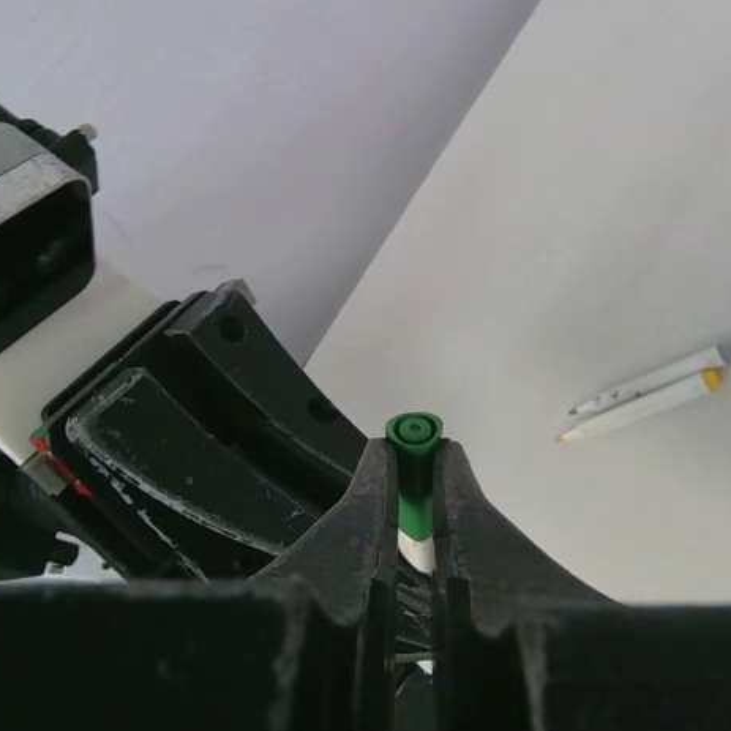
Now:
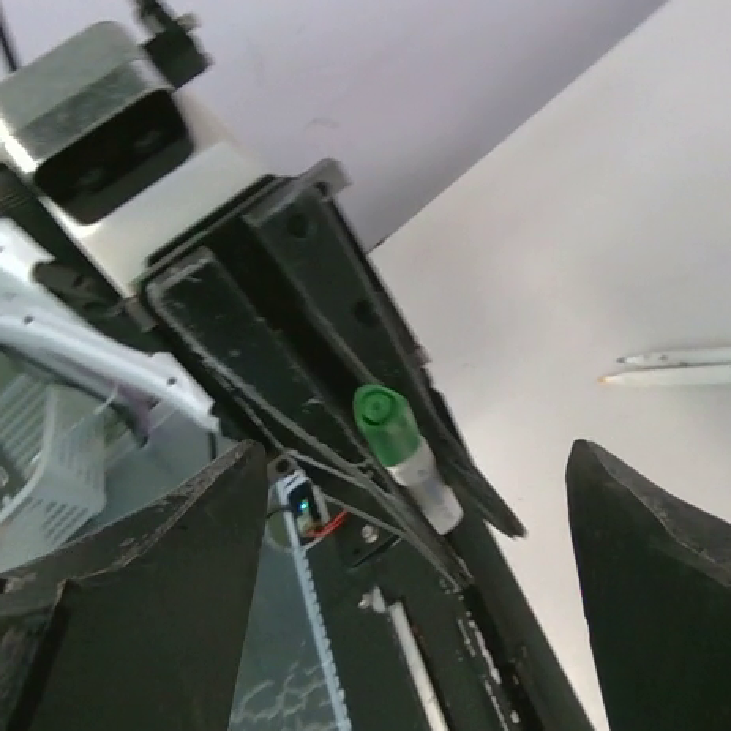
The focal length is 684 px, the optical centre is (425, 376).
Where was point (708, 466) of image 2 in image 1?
[701, 498]
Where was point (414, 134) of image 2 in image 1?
[304, 253]
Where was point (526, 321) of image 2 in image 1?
[465, 402]
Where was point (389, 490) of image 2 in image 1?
moved
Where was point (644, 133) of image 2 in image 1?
[524, 181]
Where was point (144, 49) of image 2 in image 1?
moved
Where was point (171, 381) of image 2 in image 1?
hidden
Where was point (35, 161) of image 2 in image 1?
moved
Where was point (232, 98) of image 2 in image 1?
[107, 272]
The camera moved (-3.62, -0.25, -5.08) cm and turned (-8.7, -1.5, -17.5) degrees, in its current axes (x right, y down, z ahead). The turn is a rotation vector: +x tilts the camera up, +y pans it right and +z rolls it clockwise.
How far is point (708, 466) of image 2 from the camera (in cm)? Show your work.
Same point in image 1: (701, 498)
Lens distortion: small
Corrected for the turn = (701, 498) rotated by (8.7, 1.5, 17.5) degrees = (681, 474)
Parallax in x = 681 - 708 = -27 px
Pixels from centre = 681 - 425 = 256 px
Depth = (focal length × move right - pixels from centre × move ahead) / parallax = (684 × (-3.62) - 256 × (-5.08)) / (-27) = (-2476.08 - (-1300.48)) / (-27) = -1175.6 / (-27) = 43.5 cm
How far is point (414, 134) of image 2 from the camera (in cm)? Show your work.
Same point in image 1: (304, 253)
Lens distortion: small
Corrected for the turn = (304, 253) rotated by (8.7, 1.5, 17.5) degrees = (378, 114)
Parallax in x = 378 - 414 = -36 px
Pixels from centre = 378 - 425 = -47 px
Depth = (focal length × move right - pixels from centre × move ahead) / parallax = (684 × (-3.62) - (-47) × (-5.08)) / (-36) = (-2476.08 - 238.76) / (-36) = -2714.84 / (-36) = 75.4 cm
